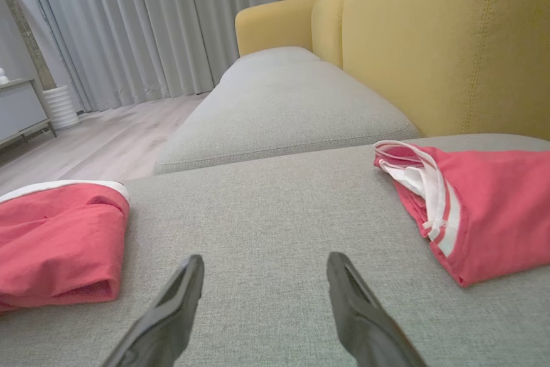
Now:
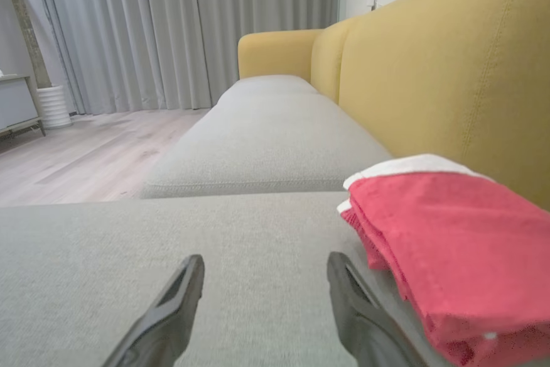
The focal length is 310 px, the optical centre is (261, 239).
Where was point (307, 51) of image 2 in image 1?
[306, 18]
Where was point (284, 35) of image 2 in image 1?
[280, 5]
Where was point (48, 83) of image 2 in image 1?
[53, 84]
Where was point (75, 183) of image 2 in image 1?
[90, 178]
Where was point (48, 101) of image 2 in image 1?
[55, 102]
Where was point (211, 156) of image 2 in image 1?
[217, 130]
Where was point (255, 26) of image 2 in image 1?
[251, 4]
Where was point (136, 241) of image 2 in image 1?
[153, 206]
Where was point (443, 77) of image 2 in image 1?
[445, 20]
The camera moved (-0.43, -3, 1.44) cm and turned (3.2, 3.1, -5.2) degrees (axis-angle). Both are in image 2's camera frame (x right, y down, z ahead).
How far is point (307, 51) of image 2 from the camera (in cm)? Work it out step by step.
Match in image 1: (306, 18)
Lens distortion: small
Without the rotation = (306, 18) rotated by (-3.2, -3.1, 5.2) degrees = (306, 49)
Shift in y = 49 - 51 = -2 px, too small to triangulate
Estimated depth ≈ 242.3 cm
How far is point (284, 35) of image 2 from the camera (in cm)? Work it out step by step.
Match in image 1: (280, 5)
Lens distortion: small
Without the rotation = (280, 5) rotated by (-3.2, -3.1, 5.2) degrees = (282, 34)
Shift in x = 282 - 284 = -2 px, too small to triangulate
Estimated depth ≈ 246.7 cm
